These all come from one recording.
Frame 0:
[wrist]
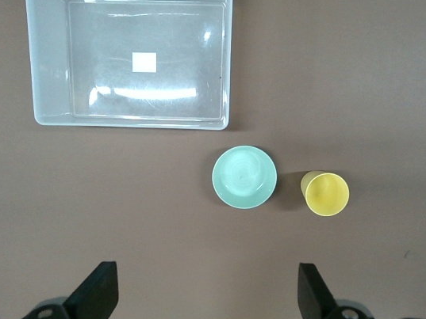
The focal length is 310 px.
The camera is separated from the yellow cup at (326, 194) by 57 centimetres.
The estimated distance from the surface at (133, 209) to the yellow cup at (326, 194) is 38 centimetres.
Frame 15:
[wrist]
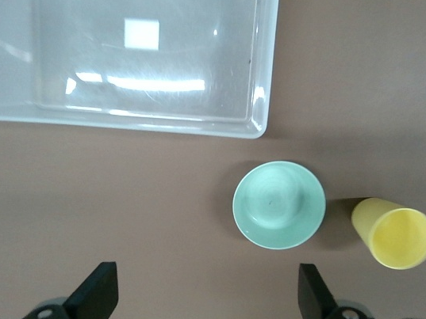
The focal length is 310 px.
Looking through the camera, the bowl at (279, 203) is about 44 centimetres away.
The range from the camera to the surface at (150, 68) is 42 centimetres.
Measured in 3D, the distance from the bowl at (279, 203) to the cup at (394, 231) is 16 centimetres.
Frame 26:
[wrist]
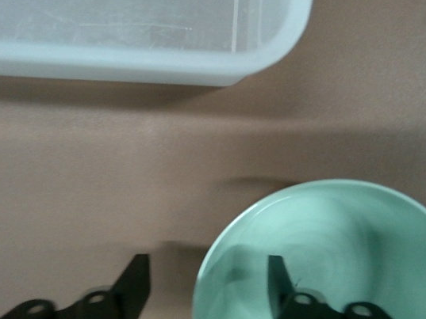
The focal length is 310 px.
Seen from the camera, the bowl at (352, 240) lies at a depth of 17 centimetres.
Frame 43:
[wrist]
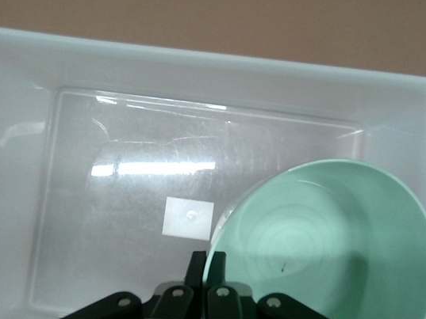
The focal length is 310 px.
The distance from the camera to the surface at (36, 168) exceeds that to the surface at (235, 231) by 10 centimetres.
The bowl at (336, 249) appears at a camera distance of 19 centimetres.
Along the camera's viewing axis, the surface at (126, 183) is 30 centimetres out.
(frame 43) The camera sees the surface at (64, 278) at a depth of 29 centimetres.
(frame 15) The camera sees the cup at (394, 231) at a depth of 40 centimetres.
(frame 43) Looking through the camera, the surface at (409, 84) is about 19 centimetres away.
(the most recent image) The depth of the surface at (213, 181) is 29 centimetres.
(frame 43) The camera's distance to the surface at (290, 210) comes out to 19 centimetres.
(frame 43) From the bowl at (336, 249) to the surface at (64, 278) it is 25 centimetres.
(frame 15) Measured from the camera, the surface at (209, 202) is 44 centimetres away.
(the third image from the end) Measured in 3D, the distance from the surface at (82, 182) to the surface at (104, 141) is 7 centimetres.
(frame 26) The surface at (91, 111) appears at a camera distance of 17 centimetres.
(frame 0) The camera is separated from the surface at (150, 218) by 63 centimetres.
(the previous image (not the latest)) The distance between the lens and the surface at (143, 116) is 17 centimetres.
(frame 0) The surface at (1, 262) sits 67 centimetres from the camera.
